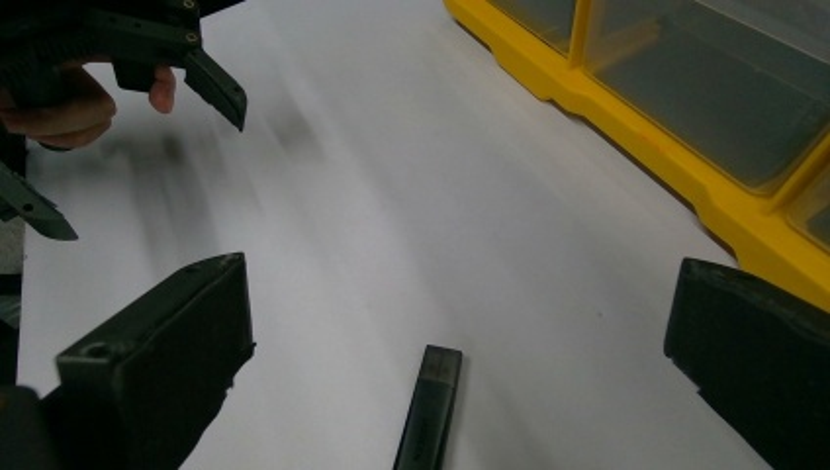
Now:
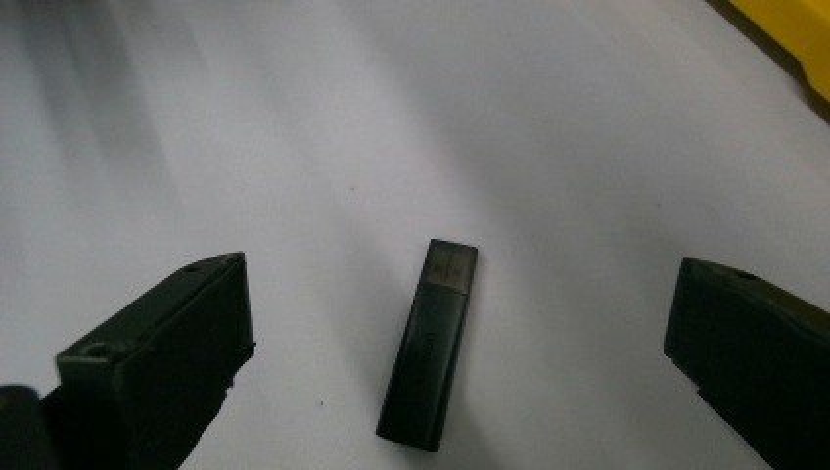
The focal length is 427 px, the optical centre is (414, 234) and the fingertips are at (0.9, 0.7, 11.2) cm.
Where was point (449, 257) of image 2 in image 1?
[440, 359]
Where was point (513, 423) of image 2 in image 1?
out of view
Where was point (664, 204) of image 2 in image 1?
[604, 314]
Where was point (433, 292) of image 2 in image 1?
[429, 386]
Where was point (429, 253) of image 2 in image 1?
[425, 356]
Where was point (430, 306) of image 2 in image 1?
[426, 397]
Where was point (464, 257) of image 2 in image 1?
[452, 358]
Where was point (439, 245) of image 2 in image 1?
[432, 350]
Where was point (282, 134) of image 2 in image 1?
[316, 263]
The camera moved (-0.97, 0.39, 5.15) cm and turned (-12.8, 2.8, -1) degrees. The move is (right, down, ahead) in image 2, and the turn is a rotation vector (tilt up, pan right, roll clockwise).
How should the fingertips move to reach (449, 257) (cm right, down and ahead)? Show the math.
Same point in image 1: (440, 359)
Lens distortion: small
Without the rotation = (440, 359) rotated by (12.8, -2.8, 1) degrees = (417, 260)
Shift in x = 417 - 449 = -32 px
Pixels from centre = 417 - 414 = 3 px
Depth = (focal length * move right - pixels from centre * move ahead) / shift = (427 * (-0.97) - 3 * 5.15) / (-32) = (-414.19 - 15.45) / (-32) = -429.64 / (-32) = 13.4 cm
Right of the camera = (x - centre x) * depth / focal length = (449 - 414) * 13.4 / 427 = 1.1 cm
Down from the camera = (y - centre y) * depth / focal length = (257 - 234) * 13.4 / 427 = 0.7 cm
From the fingertips = (right, down, depth) - fingertips = (1.1, 0.7, 13.4) - (0.9, 0.7, 11.2) = (0.2, 0.0, 2.2) cm
Between the fingers? no
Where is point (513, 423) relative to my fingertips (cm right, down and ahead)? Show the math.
Same point in image 1: out of view, so can't triangulate
Depth by eye ≈ 12.3 cm
Right of the camera = (x - centre x) * depth / focal length = (513 - 414) * 12.3 / 427 = 2.9 cm
Down from the camera = (y - centre y) * depth / focal length = (423 - 234) * 12.3 / 427 = 5.4 cm
From the fingertips = (right, down, depth) - fingertips = (2.9, 5.4, 12.3) - (0.9, 0.7, 11.2) = (2.0, 4.7, 1.1) cm
Between the fingers? no
